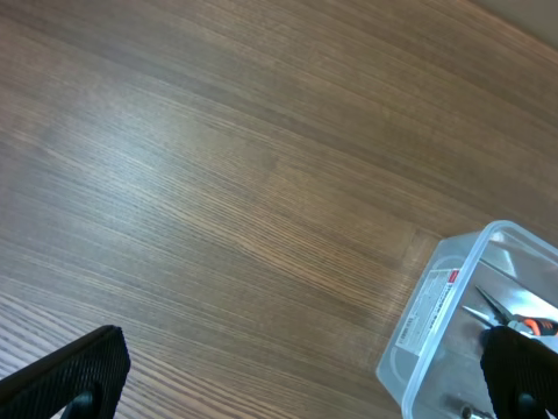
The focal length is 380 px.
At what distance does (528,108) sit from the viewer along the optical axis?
422mm

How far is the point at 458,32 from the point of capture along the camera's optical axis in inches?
16.81

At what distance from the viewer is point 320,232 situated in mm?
382

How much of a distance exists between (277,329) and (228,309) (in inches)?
2.02

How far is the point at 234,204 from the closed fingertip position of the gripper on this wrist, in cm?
29.1

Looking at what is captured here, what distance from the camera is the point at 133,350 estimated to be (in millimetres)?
354

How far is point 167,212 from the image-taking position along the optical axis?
0.373m

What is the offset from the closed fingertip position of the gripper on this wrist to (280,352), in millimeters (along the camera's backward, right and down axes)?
(-269, -5, 103)

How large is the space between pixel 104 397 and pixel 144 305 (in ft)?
0.945

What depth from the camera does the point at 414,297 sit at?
0.369 m

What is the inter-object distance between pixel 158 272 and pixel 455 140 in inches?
13.46

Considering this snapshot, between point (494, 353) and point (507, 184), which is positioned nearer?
point (494, 353)

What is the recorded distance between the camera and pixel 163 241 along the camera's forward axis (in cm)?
36.9

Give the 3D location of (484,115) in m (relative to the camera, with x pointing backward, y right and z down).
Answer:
(-0.415, 0.237, -0.108)

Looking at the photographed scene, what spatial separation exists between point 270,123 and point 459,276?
0.232 m

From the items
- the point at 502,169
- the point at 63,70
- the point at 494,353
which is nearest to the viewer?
the point at 494,353

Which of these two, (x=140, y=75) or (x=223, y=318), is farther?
(x=140, y=75)

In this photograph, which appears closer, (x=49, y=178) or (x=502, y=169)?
(x=49, y=178)

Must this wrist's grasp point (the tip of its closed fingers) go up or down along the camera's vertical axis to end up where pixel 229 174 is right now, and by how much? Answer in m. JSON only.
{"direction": "up", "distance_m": 0.069}

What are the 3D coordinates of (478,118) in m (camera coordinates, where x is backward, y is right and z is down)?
(-0.415, 0.229, -0.105)

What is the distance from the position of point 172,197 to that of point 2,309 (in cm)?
17.4

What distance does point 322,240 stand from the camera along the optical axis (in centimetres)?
38.2

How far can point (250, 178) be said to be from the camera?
1.259ft

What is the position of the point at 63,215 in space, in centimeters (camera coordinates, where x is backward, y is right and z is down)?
(-36.5, -19.9, 0.6)

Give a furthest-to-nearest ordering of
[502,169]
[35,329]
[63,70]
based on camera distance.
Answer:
[502,169], [63,70], [35,329]

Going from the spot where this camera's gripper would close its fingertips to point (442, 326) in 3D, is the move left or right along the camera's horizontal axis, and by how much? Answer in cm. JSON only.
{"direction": "right", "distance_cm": 11.8}

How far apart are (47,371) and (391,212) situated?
1.178ft
